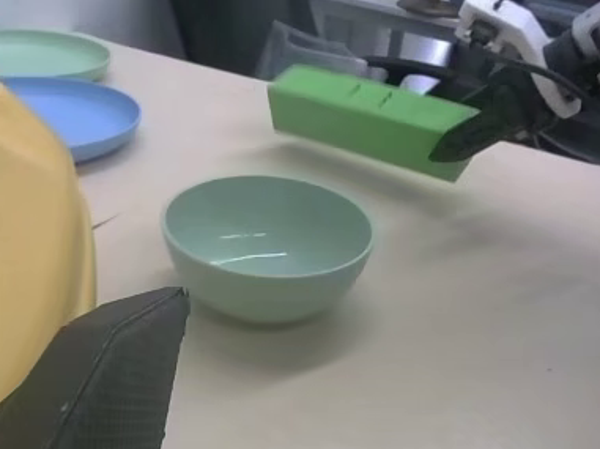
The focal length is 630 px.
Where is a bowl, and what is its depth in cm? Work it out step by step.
Location: (266, 249)
Endpoints: (169, 250), (369, 250)
Span in pixels = 369 - 169 = 200 px
True span ≈ 12.8 cm
Depth = focal length * true span / span in pixels = 630 * 12.8 / 200 = 40.3 cm
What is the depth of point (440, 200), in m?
0.570
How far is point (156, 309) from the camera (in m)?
0.086
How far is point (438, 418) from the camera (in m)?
0.351
